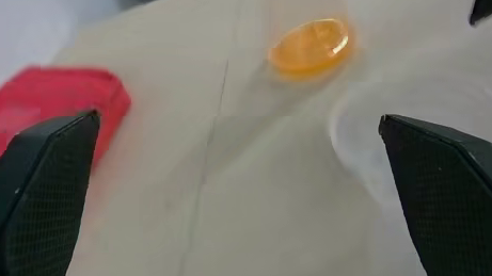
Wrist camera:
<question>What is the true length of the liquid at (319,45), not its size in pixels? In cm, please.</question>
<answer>9.3</answer>
